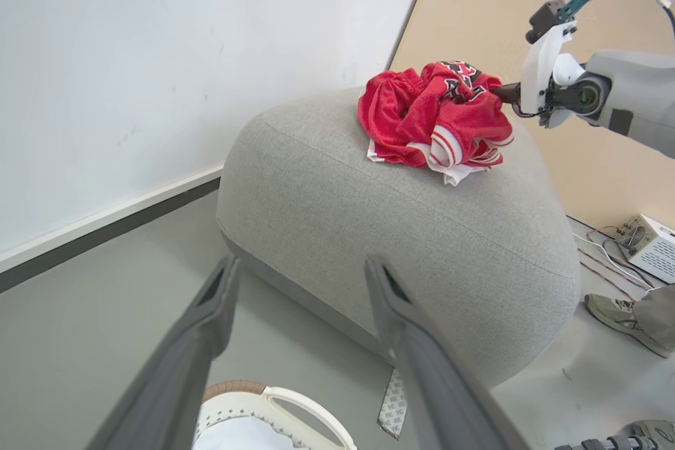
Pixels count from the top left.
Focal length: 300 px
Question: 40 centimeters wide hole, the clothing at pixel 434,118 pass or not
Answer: Yes

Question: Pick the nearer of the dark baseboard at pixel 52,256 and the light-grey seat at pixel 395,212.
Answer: light-grey seat

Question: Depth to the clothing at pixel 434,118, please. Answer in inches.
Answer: 15.9

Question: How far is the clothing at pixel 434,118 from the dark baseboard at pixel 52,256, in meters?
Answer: 0.661

